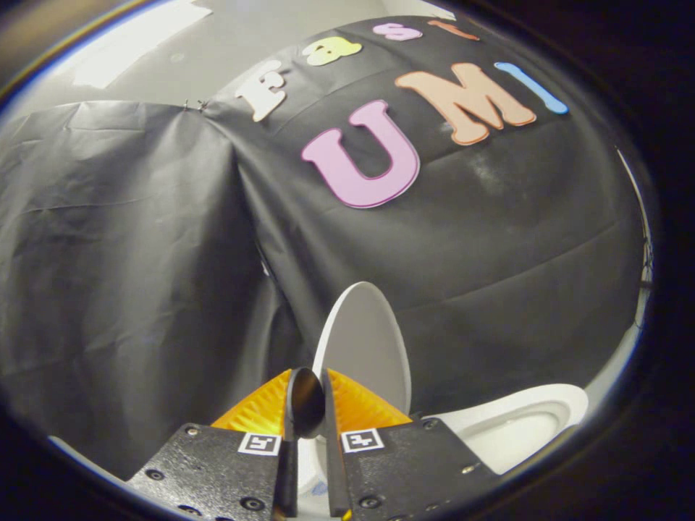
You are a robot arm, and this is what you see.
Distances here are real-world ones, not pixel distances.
The segment joining the point at <263, 352> and the point at <274, 296> has a length of 0.188m.
As far as I can tell, the point at <498, 342> is 0.490m from the camera.
Along the camera's viewing axis, the point at <352, 181> is 0.609m out.
The distance from the camera to the point at <324, 102> is 0.596m.
The depth at the point at <263, 352> is 0.480m.
